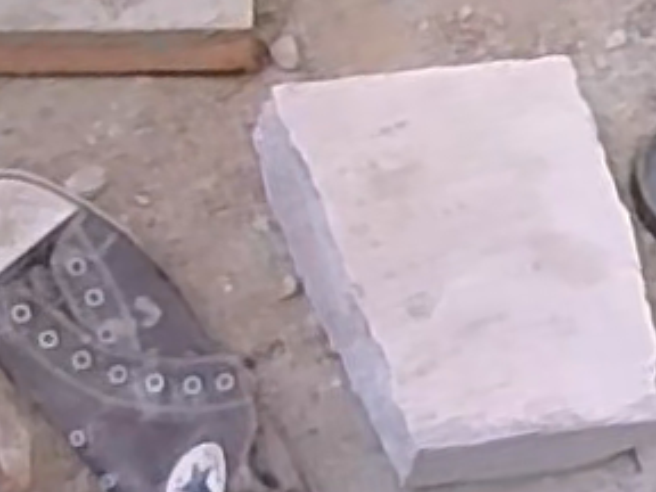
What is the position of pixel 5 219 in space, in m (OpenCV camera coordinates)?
(-0.166, -0.014, 0.705)

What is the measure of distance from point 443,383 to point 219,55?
0.813 feet

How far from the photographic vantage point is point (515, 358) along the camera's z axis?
2.144 ft

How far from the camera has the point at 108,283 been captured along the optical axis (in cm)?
71.4

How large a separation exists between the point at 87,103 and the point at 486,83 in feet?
0.743

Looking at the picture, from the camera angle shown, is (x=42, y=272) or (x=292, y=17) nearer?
(x=42, y=272)

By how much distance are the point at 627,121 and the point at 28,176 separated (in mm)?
343

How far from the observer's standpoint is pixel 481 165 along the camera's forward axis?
698mm

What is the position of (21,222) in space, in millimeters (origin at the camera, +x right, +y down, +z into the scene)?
(-158, -12, 706)

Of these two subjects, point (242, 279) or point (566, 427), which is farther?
point (242, 279)

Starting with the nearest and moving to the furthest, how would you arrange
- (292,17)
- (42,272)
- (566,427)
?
(566,427) < (42,272) < (292,17)

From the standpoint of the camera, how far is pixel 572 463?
0.690 metres

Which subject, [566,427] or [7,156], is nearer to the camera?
[566,427]

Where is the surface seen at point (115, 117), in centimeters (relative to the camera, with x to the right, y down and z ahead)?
(-12.1, -7.3, 78.0)

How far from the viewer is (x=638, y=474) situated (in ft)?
2.341

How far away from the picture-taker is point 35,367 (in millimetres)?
692

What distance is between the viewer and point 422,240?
677mm

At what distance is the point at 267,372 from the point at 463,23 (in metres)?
0.249

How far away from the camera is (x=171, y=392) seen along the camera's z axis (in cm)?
68.5

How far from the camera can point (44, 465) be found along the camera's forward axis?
704 millimetres

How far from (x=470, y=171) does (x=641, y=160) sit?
0.138 meters

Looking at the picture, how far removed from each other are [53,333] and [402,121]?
20.8cm

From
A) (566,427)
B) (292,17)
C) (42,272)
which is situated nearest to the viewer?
(566,427)
